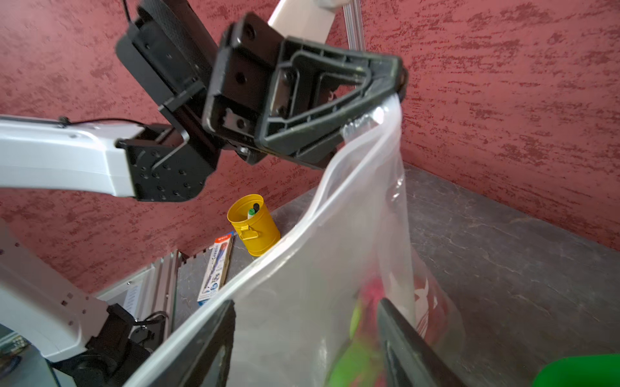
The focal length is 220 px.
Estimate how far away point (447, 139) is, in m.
0.525
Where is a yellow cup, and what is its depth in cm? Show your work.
Pixel: (257, 230)
Edges: (238, 234), (270, 214)
Span in pixels = √((270 - 238)² + (234 - 214)²) = 38 px
True span ≈ 8.4 cm
Distance = focal length × true span / span in pixels = 220 × 8.4 / 38 = 48.6 cm
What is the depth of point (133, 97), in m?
0.488
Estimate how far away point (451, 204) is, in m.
0.493
